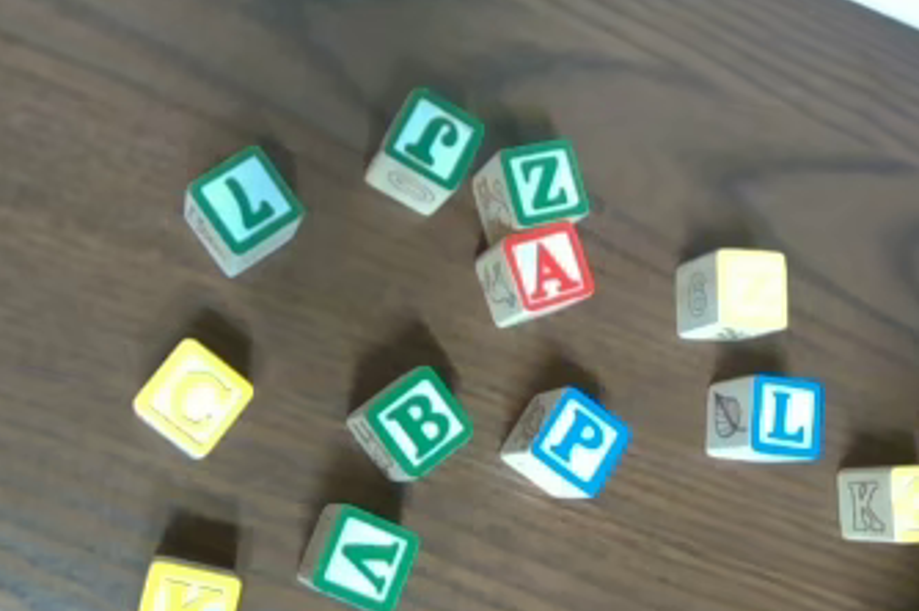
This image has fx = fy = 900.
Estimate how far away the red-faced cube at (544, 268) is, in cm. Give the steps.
True size ~ 3.8 cm
Edges: (485, 290), (584, 254)
Size in the image = sqrt((584 - 485)**2 + (290 - 254)**2) = 105 px
Distance from the camera = focal length * true size / size in the image = 900 * 3.8 / 105 = 32.6 cm
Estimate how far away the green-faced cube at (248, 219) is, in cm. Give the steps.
True size ~ 3.3 cm
Edges: (215, 170), (270, 252)
Size in the image = sqrt((270 - 215)**2 + (252 - 170)**2) = 99 px
Distance from the camera = focal length * true size / size in the image = 900 * 3.3 / 99 = 30.0 cm
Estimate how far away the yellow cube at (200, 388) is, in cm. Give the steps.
True size ~ 3.1 cm
Edges: (163, 436), (221, 363)
Size in the image = sqrt((221 - 163)**2 + (436 - 363)**2) = 93 px
Distance from the camera = focal length * true size / size in the image = 900 * 3.1 / 93 = 30.0 cm
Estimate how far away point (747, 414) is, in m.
0.342
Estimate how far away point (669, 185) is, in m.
0.373
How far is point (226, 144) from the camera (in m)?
0.336
